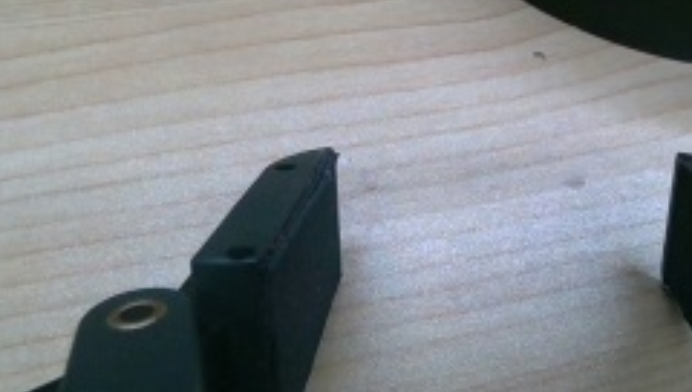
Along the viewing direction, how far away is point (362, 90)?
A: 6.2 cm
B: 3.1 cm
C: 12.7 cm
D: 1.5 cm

C

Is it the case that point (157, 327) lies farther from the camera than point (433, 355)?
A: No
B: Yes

A

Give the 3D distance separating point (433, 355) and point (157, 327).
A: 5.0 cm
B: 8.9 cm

A

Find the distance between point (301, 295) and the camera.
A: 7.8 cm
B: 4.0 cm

A

